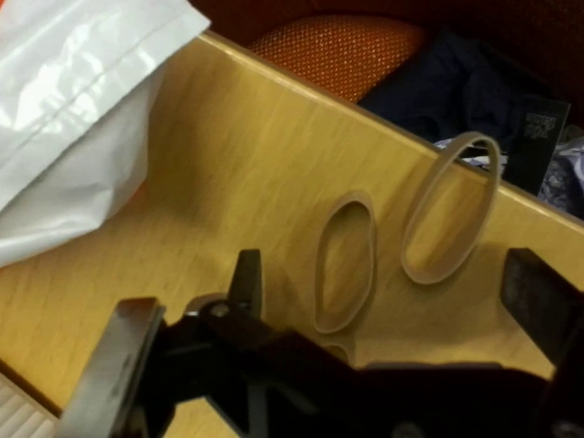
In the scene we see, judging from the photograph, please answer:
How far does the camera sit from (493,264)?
0.538ft

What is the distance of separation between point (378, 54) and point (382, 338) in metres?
0.338

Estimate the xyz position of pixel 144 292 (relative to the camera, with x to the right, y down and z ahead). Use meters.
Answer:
(-0.064, 0.032, 0.196)

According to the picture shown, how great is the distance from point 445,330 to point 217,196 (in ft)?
0.343

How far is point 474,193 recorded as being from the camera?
0.158 metres

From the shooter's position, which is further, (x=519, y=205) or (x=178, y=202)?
(x=178, y=202)

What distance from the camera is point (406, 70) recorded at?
409 mm

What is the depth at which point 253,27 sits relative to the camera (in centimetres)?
42.1

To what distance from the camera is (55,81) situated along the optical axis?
114 mm

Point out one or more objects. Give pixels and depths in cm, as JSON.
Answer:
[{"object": "wooden table", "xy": [202, 262], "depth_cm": 18.6}]

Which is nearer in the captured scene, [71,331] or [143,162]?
[143,162]

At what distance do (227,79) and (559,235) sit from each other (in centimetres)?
13.2

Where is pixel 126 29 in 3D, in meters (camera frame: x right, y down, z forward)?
(-0.043, -0.049, 0.117)

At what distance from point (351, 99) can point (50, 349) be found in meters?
0.347

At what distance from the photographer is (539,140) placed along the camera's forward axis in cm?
35.4

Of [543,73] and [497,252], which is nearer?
[497,252]

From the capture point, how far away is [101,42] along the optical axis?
0.116 meters

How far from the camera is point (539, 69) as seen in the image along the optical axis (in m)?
0.362
